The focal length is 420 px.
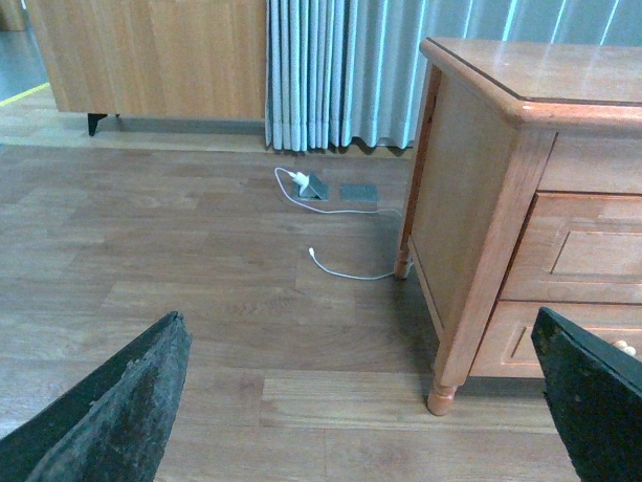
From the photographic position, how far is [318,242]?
3.677ft

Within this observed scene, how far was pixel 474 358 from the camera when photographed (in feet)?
1.956

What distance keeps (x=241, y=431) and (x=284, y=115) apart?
1217 millimetres

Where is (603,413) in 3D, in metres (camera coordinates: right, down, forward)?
(0.053, 0.032, 0.078)

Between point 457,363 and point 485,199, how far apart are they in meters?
0.256

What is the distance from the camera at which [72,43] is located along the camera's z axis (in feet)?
5.022

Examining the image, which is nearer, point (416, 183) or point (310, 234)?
point (416, 183)

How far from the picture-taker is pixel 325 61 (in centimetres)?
148.6

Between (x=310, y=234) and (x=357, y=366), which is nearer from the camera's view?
(x=357, y=366)

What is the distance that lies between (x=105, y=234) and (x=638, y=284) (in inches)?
44.95

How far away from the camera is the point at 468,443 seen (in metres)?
0.646

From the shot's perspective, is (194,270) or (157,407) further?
(194,270)

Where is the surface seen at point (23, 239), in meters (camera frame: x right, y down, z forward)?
(-0.781, -0.004, 1.077)

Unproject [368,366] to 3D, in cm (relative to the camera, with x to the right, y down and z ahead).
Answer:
(8.7, 23.2, 77.4)

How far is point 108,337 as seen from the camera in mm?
808

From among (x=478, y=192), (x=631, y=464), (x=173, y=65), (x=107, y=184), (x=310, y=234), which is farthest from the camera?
(x=173, y=65)

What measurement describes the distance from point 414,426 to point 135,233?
857mm

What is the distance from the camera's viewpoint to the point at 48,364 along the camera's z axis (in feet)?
2.452

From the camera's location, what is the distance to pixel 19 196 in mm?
1275

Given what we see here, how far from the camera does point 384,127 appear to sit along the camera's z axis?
1.697 metres

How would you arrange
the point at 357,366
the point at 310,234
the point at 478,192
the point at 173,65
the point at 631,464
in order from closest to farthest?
1. the point at 631,464
2. the point at 478,192
3. the point at 357,366
4. the point at 310,234
5. the point at 173,65

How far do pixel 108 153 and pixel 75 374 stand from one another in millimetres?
1110

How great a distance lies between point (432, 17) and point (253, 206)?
2.956 ft
